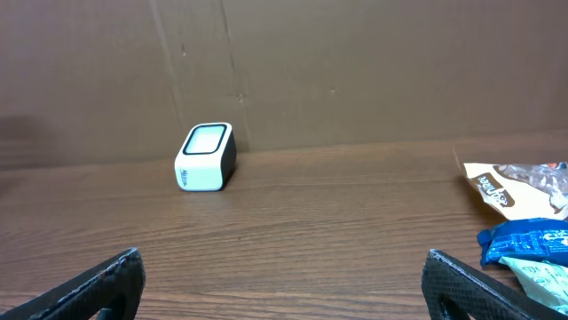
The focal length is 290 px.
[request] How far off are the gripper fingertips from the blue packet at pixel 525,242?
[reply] 11.9 inches.
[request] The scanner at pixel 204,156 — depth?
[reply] Estimated at 20.0 inches.
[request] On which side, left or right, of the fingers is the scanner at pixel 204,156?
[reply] Hmm, left.
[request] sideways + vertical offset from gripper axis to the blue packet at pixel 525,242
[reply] Go 9.3 inches to the right and 4.6 inches down.
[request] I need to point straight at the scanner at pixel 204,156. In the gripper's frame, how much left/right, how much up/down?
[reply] The sideways and vertical offset from the gripper's axis to the scanner at pixel 204,156 is 5.4 inches to the left and 5.3 inches down.
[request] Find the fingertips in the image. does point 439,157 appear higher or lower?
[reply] In the image, point 439,157 appears higher than the fingertips.
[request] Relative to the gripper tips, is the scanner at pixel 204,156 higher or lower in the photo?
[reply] In the photo, the scanner at pixel 204,156 appears higher than the gripper tips.
